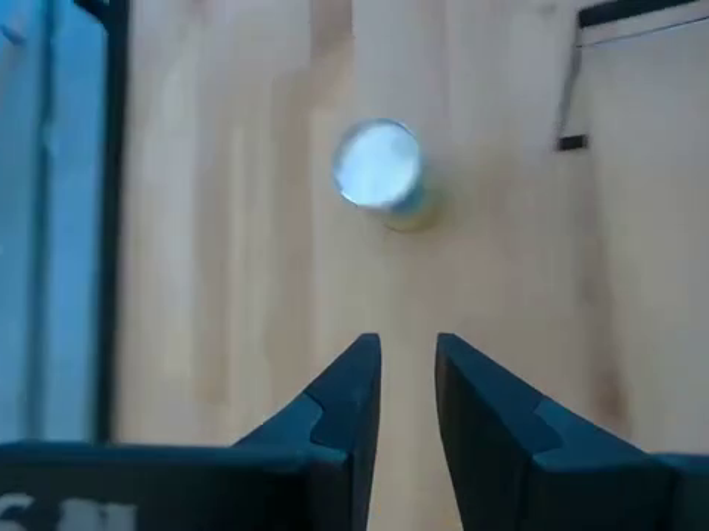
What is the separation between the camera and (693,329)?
0.747 feet

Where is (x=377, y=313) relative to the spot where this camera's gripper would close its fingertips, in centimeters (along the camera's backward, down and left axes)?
(-33.0, 2.4, -0.9)

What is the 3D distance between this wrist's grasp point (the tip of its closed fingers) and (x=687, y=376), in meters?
0.192

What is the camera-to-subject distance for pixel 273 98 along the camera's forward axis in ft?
1.660

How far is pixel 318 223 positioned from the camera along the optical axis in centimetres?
47.1

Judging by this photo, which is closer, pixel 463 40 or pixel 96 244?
pixel 463 40

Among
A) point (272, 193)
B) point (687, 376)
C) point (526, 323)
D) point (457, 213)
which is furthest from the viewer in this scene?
point (272, 193)

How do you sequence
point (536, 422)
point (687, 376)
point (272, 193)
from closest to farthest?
1. point (536, 422)
2. point (687, 376)
3. point (272, 193)

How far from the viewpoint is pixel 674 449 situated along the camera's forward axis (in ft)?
0.734

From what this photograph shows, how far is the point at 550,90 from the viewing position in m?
0.410

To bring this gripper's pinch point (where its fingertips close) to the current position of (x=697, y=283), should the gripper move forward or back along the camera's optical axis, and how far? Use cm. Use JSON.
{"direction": "forward", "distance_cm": 12.0}

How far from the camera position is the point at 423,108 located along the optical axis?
17.61 inches

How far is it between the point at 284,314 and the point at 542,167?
0.273 meters

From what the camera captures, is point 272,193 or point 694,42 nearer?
point 694,42

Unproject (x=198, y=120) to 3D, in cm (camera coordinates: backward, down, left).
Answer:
(-53.6, -16.2, 17.4)

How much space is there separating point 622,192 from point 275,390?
34.7cm

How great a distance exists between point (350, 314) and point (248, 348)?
0.114 m

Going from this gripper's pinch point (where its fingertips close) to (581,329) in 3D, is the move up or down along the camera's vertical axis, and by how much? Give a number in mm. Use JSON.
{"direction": "down", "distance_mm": 31}

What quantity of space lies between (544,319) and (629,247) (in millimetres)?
158

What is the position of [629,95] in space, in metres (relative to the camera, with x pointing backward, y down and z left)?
(-0.250, -0.090, -0.146)

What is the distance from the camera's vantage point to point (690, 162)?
237 mm

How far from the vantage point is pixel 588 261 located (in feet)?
1.259

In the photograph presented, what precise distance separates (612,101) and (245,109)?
1.229 feet

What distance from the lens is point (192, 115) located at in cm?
53.9

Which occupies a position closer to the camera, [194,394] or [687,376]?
[687,376]

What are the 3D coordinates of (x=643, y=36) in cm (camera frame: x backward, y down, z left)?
(-25.0, -12.2, -15.3)

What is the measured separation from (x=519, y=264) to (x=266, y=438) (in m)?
0.373
